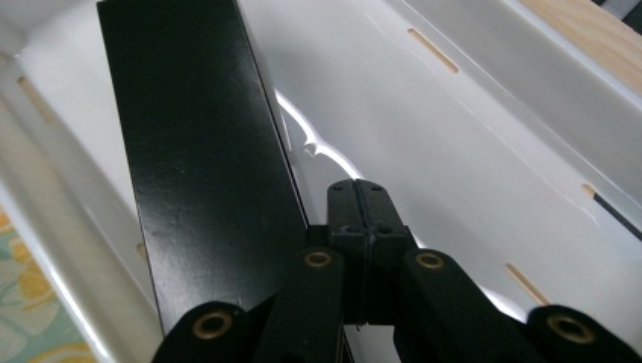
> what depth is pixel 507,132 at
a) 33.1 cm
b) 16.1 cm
b
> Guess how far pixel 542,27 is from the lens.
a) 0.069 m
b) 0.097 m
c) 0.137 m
c
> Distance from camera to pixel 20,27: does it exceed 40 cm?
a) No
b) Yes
a
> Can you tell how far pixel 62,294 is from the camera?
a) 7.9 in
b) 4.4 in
b
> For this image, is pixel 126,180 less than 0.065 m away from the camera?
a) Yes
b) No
b
